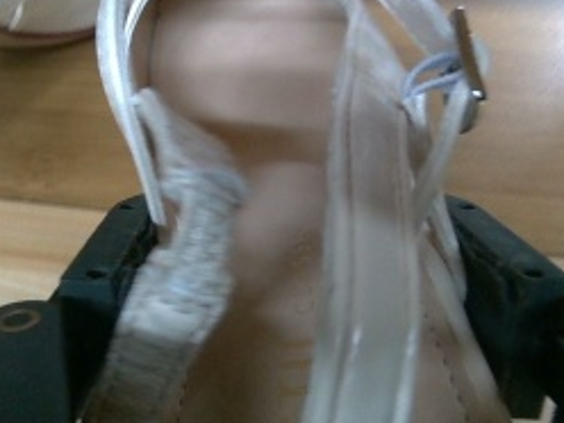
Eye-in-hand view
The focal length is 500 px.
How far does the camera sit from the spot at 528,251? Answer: 3.2 inches
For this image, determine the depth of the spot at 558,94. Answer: 6.6 inches
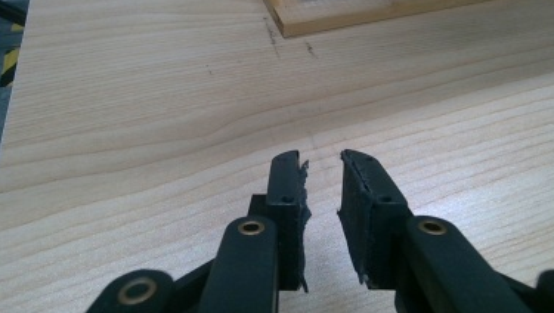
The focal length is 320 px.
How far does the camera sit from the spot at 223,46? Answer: 8.0 inches
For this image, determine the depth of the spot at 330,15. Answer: 8.2 inches
